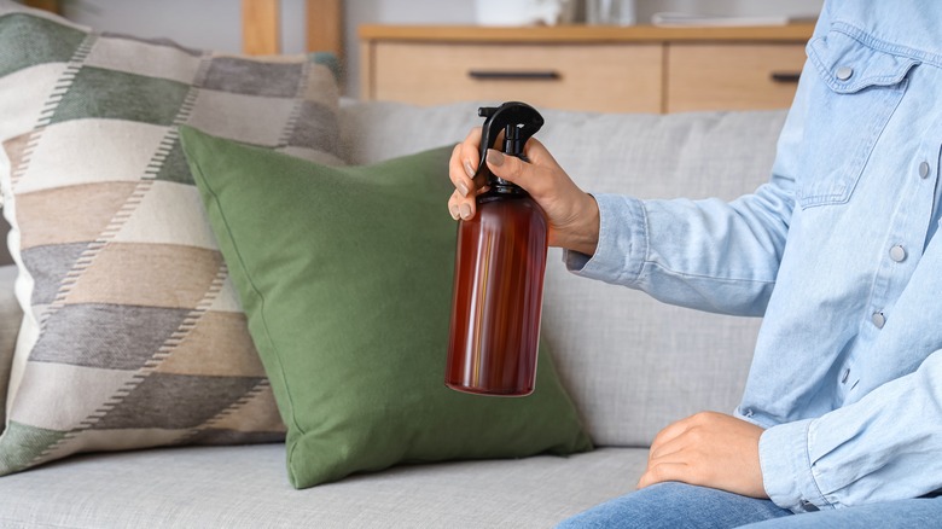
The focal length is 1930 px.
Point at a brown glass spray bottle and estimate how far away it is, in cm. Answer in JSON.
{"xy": [499, 273], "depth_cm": 154.9}
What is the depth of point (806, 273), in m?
1.620
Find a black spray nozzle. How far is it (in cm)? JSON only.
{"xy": [512, 131], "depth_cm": 155.2}
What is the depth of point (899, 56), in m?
1.624
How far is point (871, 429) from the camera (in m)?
1.489
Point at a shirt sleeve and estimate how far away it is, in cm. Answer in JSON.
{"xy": [692, 248], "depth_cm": 169.9}
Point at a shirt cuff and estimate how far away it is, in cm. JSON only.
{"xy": [790, 468], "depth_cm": 151.7}
